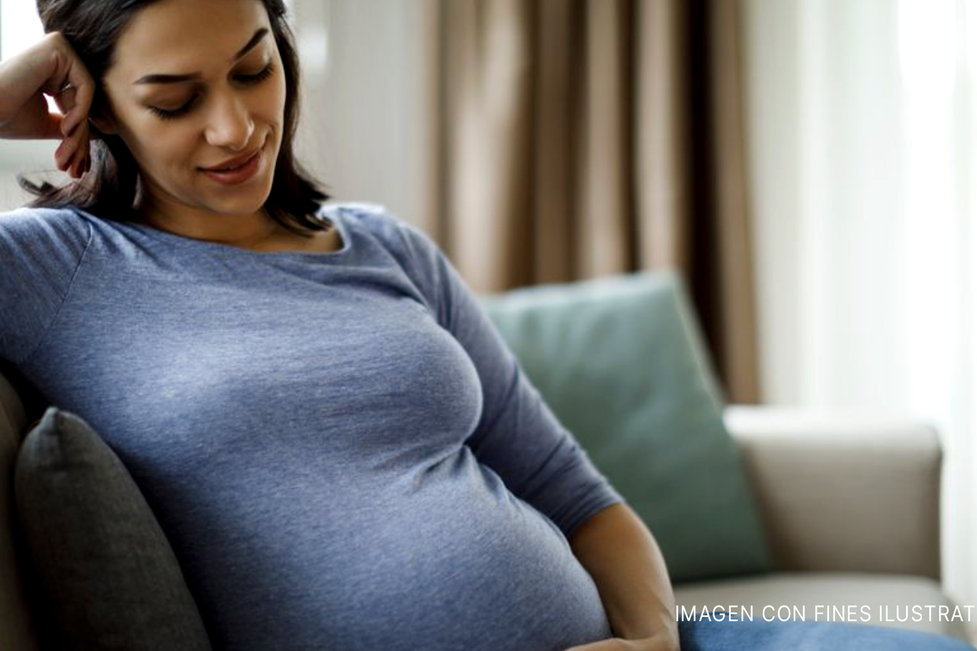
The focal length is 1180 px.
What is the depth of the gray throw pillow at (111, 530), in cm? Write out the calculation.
Endpoints: (50, 408), (131, 650)
Actual size: about 21.5 cm
Size in the image = sqrt((131 - 50)^2 + (650 - 408)^2) = 255 px
Depth = focal length * actual size / size in the image = 1180 * 21.5 / 255 = 99.5 cm
